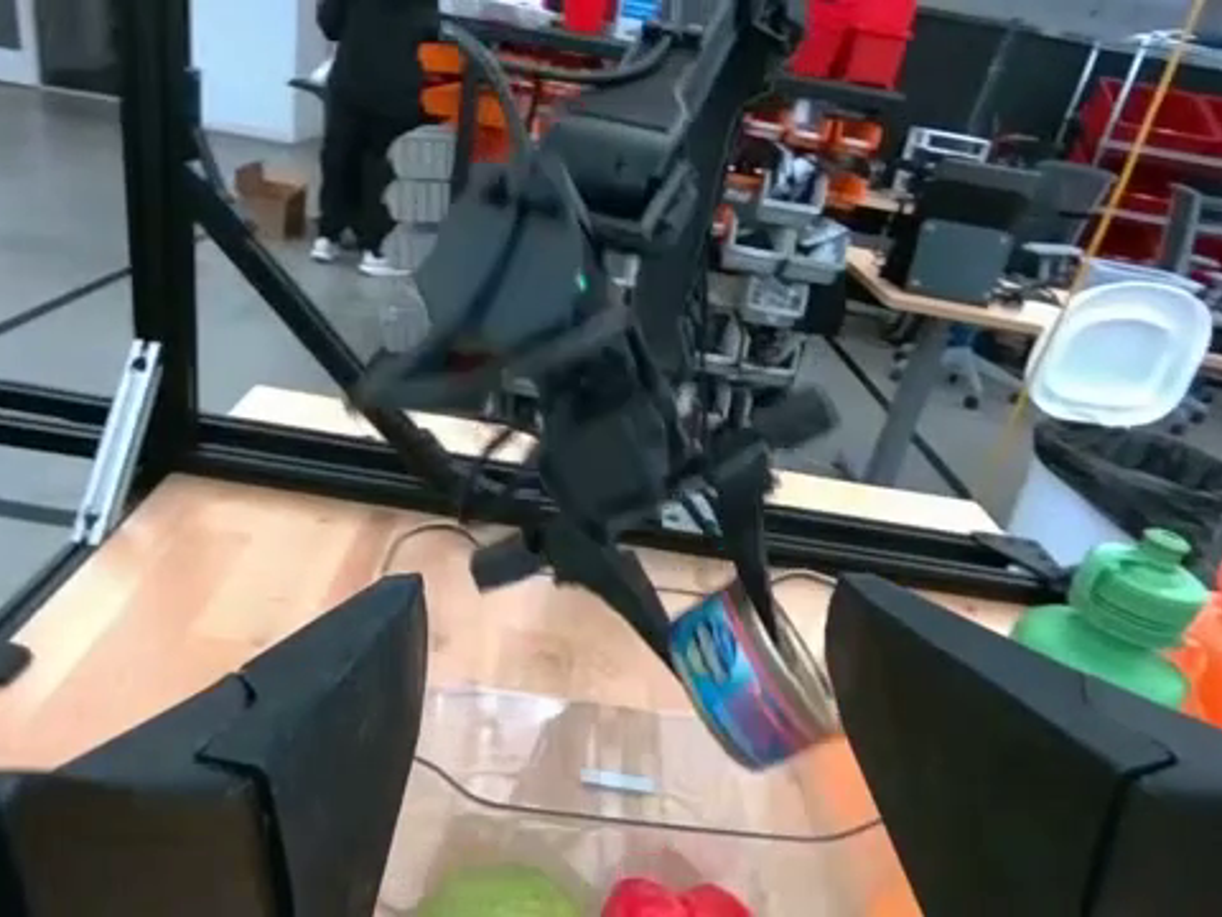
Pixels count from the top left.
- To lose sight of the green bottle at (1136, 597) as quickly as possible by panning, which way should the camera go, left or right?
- left
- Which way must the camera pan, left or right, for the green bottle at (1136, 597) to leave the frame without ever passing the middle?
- left
